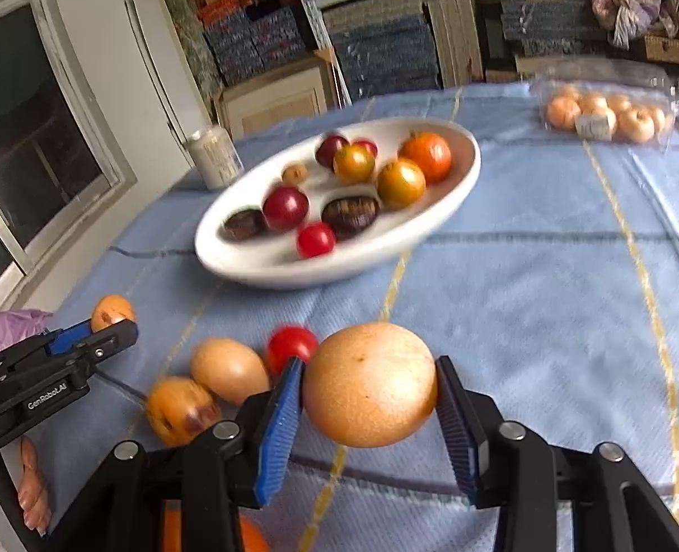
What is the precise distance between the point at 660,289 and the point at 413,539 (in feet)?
0.62

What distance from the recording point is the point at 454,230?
9.25 inches

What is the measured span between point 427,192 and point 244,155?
1.400 feet

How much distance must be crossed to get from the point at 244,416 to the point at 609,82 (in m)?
0.46

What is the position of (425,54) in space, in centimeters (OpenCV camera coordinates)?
(30.9, -84.5, 107.8)

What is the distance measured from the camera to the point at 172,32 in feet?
3.92

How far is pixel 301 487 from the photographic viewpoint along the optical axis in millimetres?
140

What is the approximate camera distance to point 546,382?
0.438 ft

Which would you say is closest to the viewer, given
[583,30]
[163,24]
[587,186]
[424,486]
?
[424,486]

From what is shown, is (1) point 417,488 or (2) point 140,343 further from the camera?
(2) point 140,343

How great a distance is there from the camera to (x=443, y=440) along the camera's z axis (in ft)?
0.44

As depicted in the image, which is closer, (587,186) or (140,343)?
(587,186)

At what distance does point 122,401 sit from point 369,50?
138.1 cm

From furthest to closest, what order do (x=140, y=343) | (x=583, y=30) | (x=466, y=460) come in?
(x=583, y=30) > (x=140, y=343) > (x=466, y=460)

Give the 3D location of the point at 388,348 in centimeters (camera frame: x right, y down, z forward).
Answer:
(1.6, 2.3, 10.8)

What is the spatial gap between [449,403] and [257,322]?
0.555ft

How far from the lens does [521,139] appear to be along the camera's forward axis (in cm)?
30.7

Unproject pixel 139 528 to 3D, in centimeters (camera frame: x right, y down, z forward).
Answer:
(-4.1, 4.8, 4.5)

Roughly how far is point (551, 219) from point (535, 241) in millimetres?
29

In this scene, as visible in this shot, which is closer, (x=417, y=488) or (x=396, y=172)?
(x=417, y=488)

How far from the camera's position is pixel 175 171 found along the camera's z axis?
4.650 ft

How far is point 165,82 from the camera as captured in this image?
1.26m

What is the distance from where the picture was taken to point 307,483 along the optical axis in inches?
5.52
